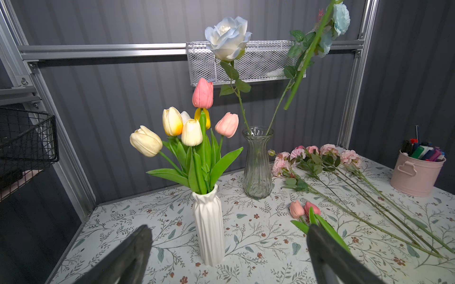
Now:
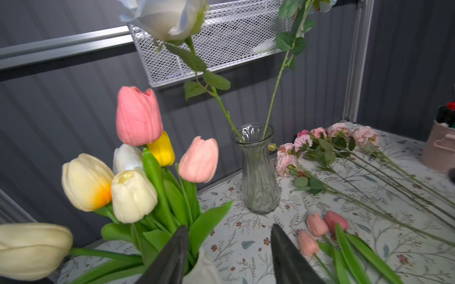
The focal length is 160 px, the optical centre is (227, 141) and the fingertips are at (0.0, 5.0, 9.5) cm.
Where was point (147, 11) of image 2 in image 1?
[221, 47]
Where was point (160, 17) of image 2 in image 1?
[225, 50]
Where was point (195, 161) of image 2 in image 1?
[226, 123]
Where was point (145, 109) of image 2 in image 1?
[209, 90]
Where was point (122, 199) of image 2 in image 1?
[189, 131]
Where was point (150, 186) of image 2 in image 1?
[201, 131]
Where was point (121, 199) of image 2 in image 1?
[189, 131]
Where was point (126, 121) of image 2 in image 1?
[200, 93]
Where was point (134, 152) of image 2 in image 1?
[191, 115]
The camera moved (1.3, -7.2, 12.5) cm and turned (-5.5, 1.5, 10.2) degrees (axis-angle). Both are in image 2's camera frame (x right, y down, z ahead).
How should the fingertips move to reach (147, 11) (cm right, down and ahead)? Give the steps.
In image 1: (221, 47)
Lens distortion: small, but non-square pixels can throw off triangulation
Depth ≈ 11.1 cm
Right of the camera ≈ -5.6 cm
Down from the camera ≈ -8.5 cm
Offset = (right, down, depth) - fingertips = (-5.6, -8.5, 11.1) - (0.0, 5.0, 9.5) = (-5.6, -13.5, 1.6) cm
Is that point where the fingertips would close? no
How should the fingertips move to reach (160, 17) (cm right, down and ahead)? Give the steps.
In image 1: (225, 50)
Lens distortion: small
With the camera's turn undone = (225, 50) rotated by (5.5, -1.5, -10.2) degrees = (202, 31)
Parallax in x = 202 - 160 = 42 px
Pixels from centre = 202 - 227 = -25 px
Depth = (focal length * move right - pixels from centre * move ahead) / parallax = (160 * 1.3 - (-25) * 12.5) / 42 = (208 - (-312.5)) / 42 = 520.5 / 42 = 12.4 cm
Right of the camera ≈ -5.2 cm
Down from the camera ≈ -9.1 cm
Offset = (right, down, depth) - fingertips = (-5.2, -9.1, 12.4) - (0.0, 5.0, 9.5) = (-5.2, -14.1, 2.9) cm
Is that point where the fingertips would close? no
